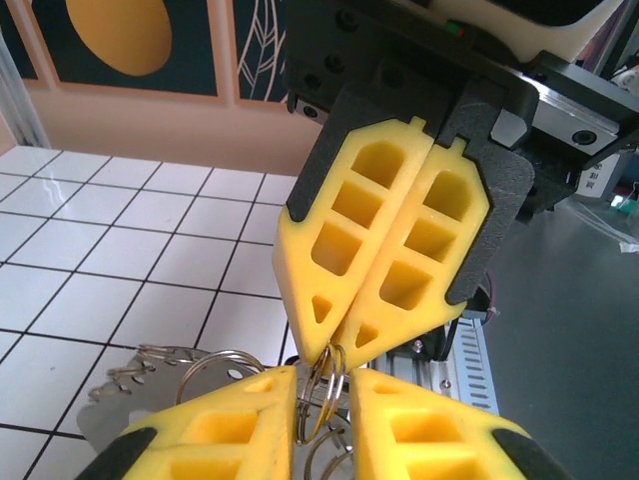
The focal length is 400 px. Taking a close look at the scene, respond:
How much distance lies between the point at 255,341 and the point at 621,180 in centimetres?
69.8

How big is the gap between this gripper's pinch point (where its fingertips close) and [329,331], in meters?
0.013

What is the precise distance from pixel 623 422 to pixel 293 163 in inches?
24.95

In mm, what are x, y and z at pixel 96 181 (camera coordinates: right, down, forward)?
(-388, -106, 689)

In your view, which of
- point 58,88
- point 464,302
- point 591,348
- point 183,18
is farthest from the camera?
point 58,88

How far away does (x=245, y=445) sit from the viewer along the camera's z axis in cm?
6.0

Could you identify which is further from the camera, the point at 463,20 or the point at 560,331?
the point at 560,331

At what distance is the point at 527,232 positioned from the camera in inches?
25.32

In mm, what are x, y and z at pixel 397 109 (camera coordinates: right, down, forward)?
(20, -33, 98)

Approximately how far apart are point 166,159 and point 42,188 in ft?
0.750

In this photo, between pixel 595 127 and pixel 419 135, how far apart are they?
53 mm

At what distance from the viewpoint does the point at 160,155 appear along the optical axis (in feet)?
2.650

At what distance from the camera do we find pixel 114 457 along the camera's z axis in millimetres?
57

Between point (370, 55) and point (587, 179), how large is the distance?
73.6 cm

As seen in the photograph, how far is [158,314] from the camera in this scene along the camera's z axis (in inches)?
19.08

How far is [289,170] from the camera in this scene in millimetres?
801

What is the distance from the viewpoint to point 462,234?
97 mm

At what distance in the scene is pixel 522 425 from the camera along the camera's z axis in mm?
403

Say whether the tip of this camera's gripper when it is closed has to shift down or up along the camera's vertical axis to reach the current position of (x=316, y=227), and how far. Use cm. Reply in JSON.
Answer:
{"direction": "up", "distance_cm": 3.8}

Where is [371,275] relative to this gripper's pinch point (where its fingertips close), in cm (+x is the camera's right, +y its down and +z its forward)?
(1.2, -2.6, 0.3)

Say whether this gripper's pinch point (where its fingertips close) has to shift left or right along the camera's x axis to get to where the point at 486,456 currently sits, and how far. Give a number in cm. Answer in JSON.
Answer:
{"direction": "right", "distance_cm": 2.3}

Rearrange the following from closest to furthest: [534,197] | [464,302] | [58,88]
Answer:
[464,302] → [534,197] → [58,88]

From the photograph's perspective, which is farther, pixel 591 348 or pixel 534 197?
pixel 591 348

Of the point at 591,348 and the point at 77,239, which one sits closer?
the point at 591,348

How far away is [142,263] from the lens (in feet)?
1.796

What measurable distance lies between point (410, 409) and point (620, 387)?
51.0 cm

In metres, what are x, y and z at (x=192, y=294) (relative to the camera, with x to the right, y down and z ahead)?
(-0.162, 0.068, 0.511)
